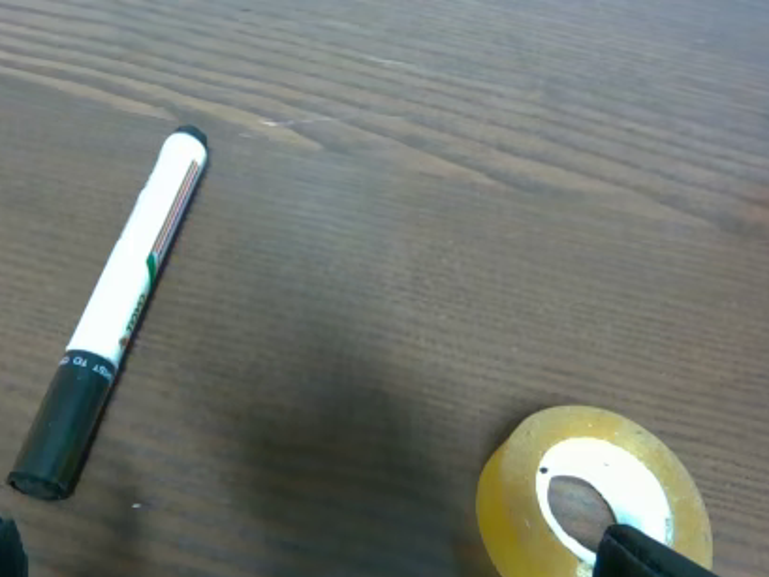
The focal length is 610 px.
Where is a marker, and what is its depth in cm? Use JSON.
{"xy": [46, 472], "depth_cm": 15.5}
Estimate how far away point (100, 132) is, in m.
0.239
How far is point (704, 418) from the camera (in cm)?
19.4
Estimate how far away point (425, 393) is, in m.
0.189
